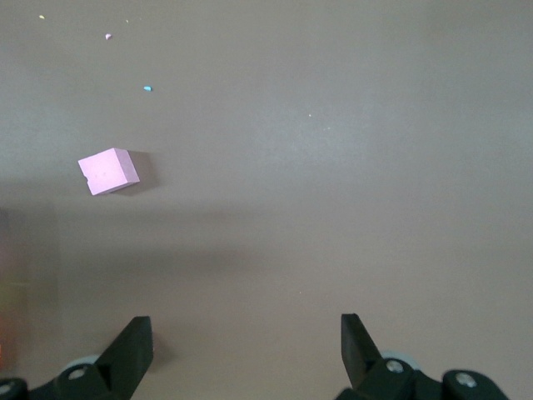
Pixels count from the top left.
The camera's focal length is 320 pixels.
- the pink block at (110, 171) in-plane gripper correction (m): 0.240 left and 0.067 up
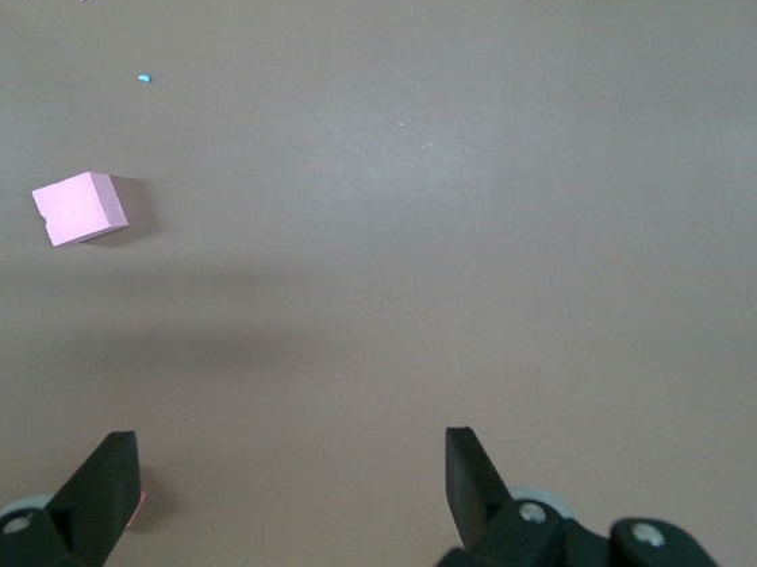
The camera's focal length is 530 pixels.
- the pink block at (79, 208) in-plane gripper correction (m): 0.236 left and 0.054 up
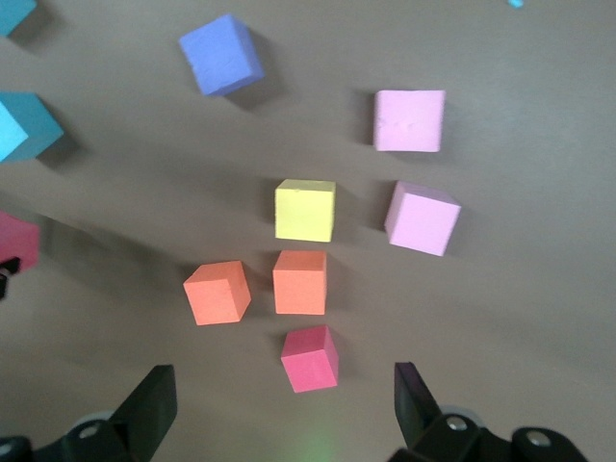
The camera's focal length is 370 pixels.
- the yellow block at (304, 201) in-plane gripper correction (m): 0.007 right and 0.064 up
